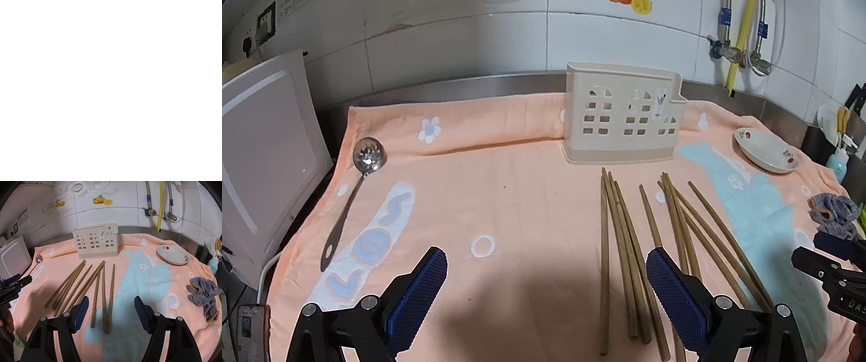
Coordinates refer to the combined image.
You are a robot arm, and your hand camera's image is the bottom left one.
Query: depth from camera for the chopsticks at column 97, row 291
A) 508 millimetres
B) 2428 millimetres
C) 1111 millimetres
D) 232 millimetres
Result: D) 232 millimetres
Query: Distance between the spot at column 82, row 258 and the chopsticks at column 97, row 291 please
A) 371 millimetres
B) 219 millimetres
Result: B) 219 millimetres
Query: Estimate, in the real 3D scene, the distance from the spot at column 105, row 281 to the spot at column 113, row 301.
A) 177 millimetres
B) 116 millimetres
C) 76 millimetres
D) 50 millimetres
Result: C) 76 millimetres
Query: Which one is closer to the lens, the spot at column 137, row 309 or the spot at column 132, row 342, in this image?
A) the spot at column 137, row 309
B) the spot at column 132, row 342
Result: A) the spot at column 137, row 309
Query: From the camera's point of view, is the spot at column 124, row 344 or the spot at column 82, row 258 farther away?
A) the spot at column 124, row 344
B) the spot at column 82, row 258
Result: B) the spot at column 82, row 258
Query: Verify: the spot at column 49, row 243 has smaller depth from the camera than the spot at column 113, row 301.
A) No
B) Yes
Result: A) No
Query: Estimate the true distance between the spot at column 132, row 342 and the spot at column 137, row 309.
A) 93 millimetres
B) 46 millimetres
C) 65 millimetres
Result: A) 93 millimetres
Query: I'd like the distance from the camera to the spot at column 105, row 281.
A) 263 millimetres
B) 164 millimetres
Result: A) 263 millimetres
